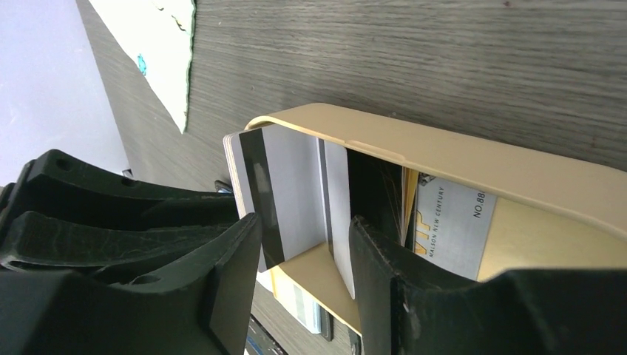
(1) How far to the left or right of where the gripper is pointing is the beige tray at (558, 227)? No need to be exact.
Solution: Maybe 9 centimetres to the right.
